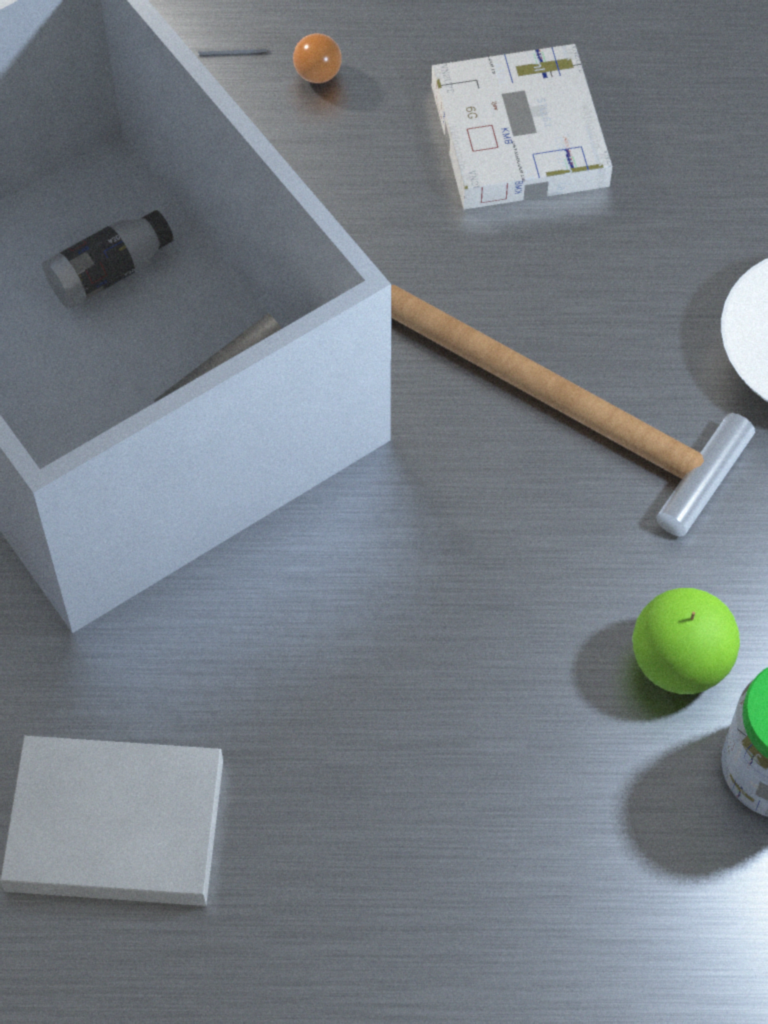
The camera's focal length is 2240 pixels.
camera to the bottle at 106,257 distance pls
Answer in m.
1.84
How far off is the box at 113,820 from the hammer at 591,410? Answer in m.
0.50
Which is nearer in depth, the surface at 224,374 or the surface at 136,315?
surface at 224,374
